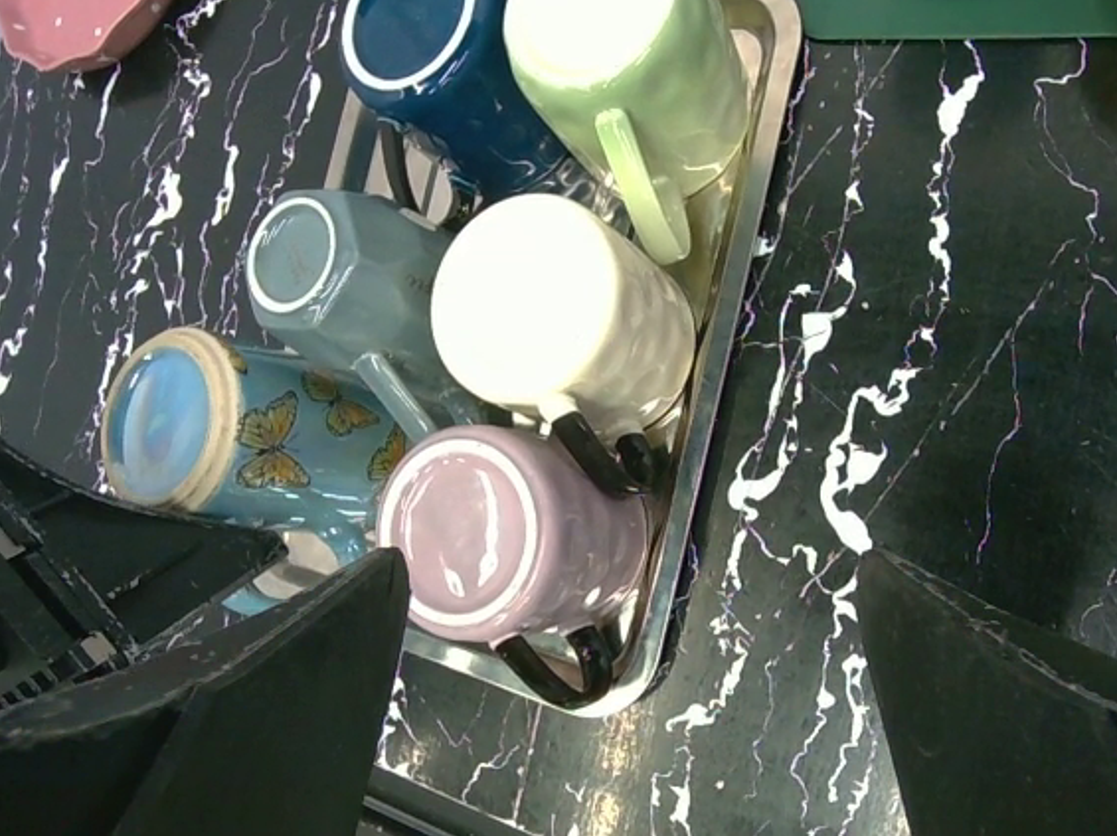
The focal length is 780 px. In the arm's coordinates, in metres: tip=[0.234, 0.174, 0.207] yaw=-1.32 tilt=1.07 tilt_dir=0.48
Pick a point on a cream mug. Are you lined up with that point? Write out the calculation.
Cream mug: at (562, 327)
Where the gripper would land, going straight down: (820, 575)
Offset right in the picture ~ -0.072 m
Offset up in the picture ~ 0.091 m
Picture right, in the arm's axes = (cos(yaw), sin(yaw)) = (cos(-1.32), sin(-1.32)) = (0.248, -0.969)
Picture up, in the arm's axes = (-sin(yaw), cos(yaw)) = (0.969, 0.248)
Move = offset right * picture right + offset up * picture up = -0.072 * (0.248, -0.969) + 0.091 * (0.969, 0.248) = (0.070, 0.092) m
Target = tip + move = (0.234, 0.174) + (0.070, 0.092) = (0.304, 0.266) m
Length of the move = sqrt(0.070**2 + 0.092**2) = 0.116 m
Lined up (within 0.02 m)? 0.116 >= 0.02, so no
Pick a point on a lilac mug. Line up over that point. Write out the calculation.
Lilac mug: at (518, 550)
Where the gripper would land, going straight down: (820, 575)
Offset right in the picture ~ -0.091 m
Offset up in the picture ~ 0.010 m
Picture right, in the arm's axes = (cos(yaw), sin(yaw)) = (cos(-1.32), sin(-1.32)) = (0.248, -0.969)
Picture up, in the arm's axes = (-sin(yaw), cos(yaw)) = (0.969, 0.248)
Move = offset right * picture right + offset up * picture up = -0.091 * (0.248, -0.969) + 0.010 * (0.969, 0.248) = (-0.013, 0.091) m
Target = tip + move = (0.234, 0.174) + (-0.013, 0.091) = (0.221, 0.265) m
Length of the move = sqrt((-0.013)**2 + 0.091**2) = 0.092 m
Already lined up (within 0.02 m)? 0.092 >= 0.02, so no
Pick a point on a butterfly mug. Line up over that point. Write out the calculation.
Butterfly mug: at (224, 431)
Where the gripper would land, going straight down: (820, 575)
Offset right in the picture ~ -0.207 m
Offset up in the picture ~ 0.058 m
Picture right, in the arm's axes = (cos(yaw), sin(yaw)) = (cos(-1.32), sin(-1.32)) = (0.248, -0.969)
Picture up, in the arm's axes = (-sin(yaw), cos(yaw)) = (0.969, 0.248)
Move = offset right * picture right + offset up * picture up = -0.207 * (0.248, -0.969) + 0.058 * (0.969, 0.248) = (0.005, 0.215) m
Target = tip + move = (0.234, 0.174) + (0.005, 0.215) = (0.239, 0.389) m
Length of the move = sqrt(0.005**2 + 0.215**2) = 0.215 m
Already lined up (within 0.02 m)? 0.215 >= 0.02, so no
